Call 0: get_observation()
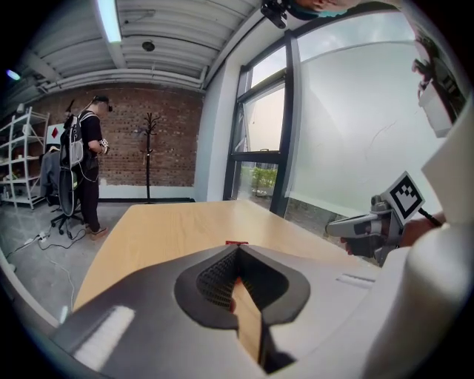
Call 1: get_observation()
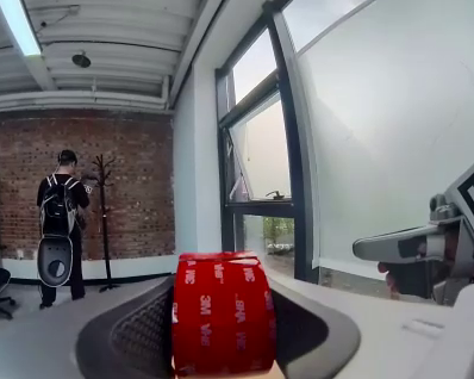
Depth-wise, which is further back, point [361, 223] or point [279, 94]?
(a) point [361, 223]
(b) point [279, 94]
b
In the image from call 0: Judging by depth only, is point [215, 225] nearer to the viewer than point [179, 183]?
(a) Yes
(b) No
a
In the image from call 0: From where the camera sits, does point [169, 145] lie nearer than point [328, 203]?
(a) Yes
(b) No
b
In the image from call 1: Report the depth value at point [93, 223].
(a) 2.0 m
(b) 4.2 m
a
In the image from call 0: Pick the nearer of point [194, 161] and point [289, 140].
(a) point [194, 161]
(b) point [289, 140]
b
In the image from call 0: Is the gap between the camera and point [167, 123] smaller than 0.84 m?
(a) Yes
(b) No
b
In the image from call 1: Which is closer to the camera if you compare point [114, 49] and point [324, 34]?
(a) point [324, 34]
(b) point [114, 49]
a
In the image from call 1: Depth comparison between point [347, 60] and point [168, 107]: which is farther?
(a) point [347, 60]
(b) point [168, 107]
b
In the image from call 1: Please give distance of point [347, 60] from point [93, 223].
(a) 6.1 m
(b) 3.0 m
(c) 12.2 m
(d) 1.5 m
b
